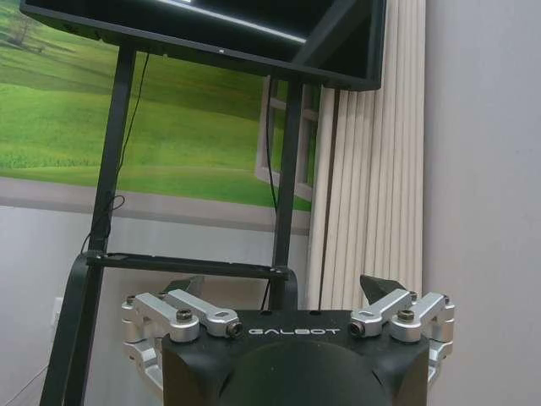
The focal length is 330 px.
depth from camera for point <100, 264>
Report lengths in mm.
747

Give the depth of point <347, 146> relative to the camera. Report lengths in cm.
106.6

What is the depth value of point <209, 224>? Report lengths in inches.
43.2

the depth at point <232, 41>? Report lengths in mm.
910

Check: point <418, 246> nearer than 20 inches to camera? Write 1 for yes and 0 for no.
0

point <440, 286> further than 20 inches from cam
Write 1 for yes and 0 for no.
1

